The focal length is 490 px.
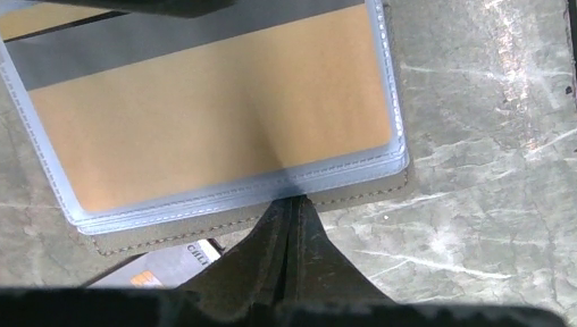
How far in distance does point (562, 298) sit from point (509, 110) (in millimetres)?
80

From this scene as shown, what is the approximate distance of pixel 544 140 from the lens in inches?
5.66

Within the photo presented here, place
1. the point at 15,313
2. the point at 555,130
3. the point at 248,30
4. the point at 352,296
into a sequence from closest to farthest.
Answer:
the point at 15,313 < the point at 352,296 < the point at 248,30 < the point at 555,130

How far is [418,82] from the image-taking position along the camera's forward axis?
0.447 feet

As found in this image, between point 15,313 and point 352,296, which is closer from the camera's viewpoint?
point 15,313

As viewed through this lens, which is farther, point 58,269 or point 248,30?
point 58,269

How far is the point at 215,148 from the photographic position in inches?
5.08

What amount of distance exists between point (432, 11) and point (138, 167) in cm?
8.8

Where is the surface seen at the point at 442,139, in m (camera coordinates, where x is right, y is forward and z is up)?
(0.046, 0.144, 0.007)

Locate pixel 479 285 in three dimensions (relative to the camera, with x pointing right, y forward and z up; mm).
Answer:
(68, 170, -43)

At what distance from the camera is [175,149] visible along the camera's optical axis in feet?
0.424

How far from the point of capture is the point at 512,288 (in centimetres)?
17.0

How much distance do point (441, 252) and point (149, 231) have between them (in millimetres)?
94

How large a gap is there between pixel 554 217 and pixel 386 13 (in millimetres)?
89

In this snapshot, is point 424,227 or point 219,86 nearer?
point 219,86

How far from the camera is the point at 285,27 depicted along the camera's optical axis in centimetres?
11.7

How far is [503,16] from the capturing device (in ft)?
0.417

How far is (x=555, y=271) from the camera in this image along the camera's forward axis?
167 millimetres

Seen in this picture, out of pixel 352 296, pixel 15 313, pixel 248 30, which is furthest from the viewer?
pixel 248 30

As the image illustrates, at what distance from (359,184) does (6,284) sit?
0.127 meters

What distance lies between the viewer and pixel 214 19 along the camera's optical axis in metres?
0.116

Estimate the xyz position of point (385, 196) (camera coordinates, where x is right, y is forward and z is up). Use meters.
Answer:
(0.029, 0.146, -0.010)
